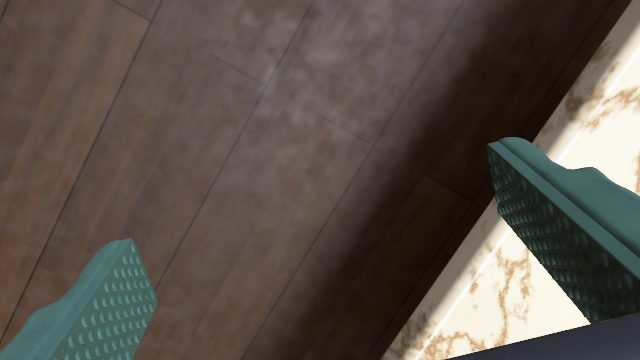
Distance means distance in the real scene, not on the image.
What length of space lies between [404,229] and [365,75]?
1.087 ft

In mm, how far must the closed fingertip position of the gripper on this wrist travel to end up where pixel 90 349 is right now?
74

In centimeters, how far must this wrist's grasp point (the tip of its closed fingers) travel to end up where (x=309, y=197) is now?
103.2

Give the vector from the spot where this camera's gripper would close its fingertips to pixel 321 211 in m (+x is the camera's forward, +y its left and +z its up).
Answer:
(1.041, -0.004, -0.050)

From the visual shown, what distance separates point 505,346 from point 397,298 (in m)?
1.252

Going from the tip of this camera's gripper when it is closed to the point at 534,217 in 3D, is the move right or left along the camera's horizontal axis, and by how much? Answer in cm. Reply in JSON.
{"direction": "right", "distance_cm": 5.3}

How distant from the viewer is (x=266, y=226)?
1.234 m

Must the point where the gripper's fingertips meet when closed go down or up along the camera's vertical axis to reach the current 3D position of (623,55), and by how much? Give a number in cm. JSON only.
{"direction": "up", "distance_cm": 9.9}

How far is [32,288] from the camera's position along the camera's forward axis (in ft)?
4.158

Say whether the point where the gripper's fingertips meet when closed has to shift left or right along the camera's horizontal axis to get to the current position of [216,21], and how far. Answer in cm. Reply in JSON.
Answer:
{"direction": "left", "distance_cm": 19.0}

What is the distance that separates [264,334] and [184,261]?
0.241 m

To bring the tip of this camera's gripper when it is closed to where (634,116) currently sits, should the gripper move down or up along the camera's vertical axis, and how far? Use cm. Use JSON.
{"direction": "up", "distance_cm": 5.8}

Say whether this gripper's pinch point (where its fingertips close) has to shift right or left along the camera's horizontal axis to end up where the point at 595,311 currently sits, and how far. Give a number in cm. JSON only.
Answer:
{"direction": "right", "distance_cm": 5.7}

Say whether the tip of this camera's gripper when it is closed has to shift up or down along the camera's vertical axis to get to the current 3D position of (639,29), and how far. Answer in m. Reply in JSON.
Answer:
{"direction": "up", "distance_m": 0.115}

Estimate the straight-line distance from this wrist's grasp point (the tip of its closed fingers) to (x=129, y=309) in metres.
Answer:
0.059

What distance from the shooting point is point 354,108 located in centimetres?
116.1

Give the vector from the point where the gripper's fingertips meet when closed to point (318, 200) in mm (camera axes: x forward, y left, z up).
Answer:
(1034, 2, -28)

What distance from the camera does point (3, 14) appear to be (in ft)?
3.583

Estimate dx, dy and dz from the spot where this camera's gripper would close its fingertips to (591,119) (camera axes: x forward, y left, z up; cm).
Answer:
(23.1, -19.0, 5.6)

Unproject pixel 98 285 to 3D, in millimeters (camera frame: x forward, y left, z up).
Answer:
(155, 58, -27)
